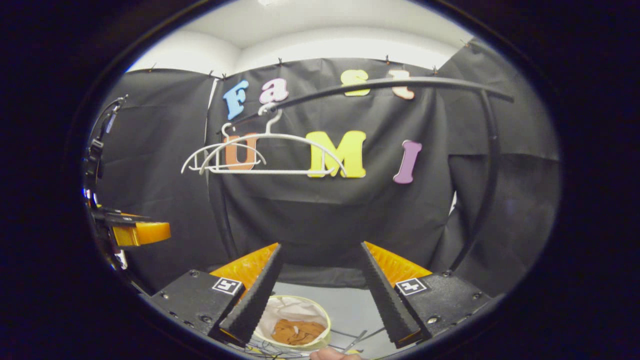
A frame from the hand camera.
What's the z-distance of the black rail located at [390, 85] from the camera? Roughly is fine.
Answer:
Somewhere near 7in.
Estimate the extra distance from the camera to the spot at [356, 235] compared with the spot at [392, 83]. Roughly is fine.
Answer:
Depth difference is 34in.
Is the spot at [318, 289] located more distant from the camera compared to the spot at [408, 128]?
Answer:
Yes
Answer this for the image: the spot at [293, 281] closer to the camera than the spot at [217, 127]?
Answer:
No
